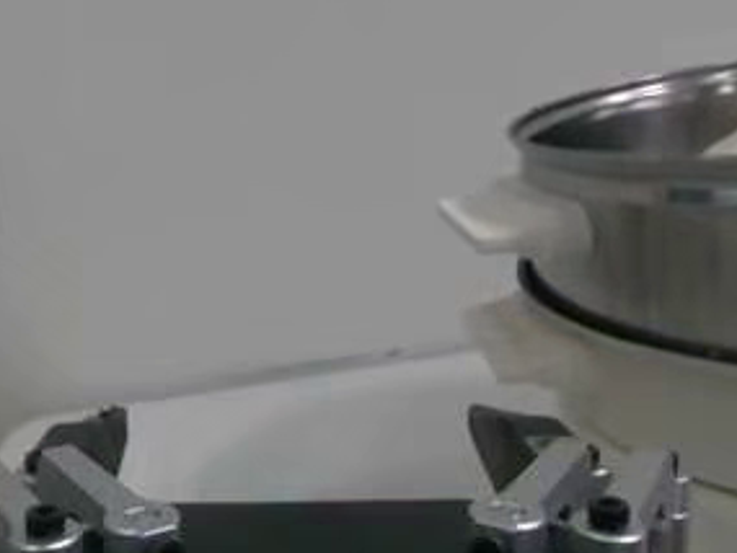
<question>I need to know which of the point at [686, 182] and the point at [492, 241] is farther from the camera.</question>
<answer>the point at [492, 241]</answer>
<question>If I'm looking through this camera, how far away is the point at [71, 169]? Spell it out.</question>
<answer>six hundred sixty-two millimetres</answer>
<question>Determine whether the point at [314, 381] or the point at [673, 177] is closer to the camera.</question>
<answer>the point at [673, 177]</answer>
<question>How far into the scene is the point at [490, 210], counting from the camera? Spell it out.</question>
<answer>three hundred seventy-one millimetres</answer>
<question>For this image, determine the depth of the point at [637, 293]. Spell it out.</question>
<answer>three hundred thirty millimetres</answer>
